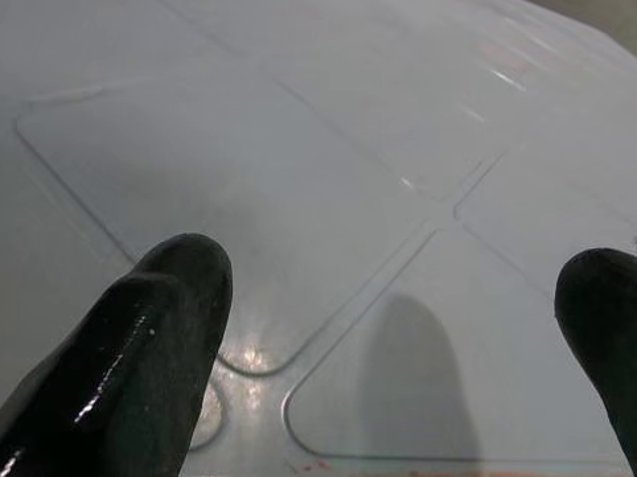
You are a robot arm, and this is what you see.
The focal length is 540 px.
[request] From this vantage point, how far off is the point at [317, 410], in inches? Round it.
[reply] 5 inches
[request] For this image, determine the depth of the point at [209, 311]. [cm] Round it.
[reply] 9 centimeters
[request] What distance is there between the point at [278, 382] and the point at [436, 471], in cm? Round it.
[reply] 4 centimeters
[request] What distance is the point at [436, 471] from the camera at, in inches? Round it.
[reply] 4 inches
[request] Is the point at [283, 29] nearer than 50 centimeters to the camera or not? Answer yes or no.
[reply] yes
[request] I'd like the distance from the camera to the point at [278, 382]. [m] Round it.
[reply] 0.12 meters
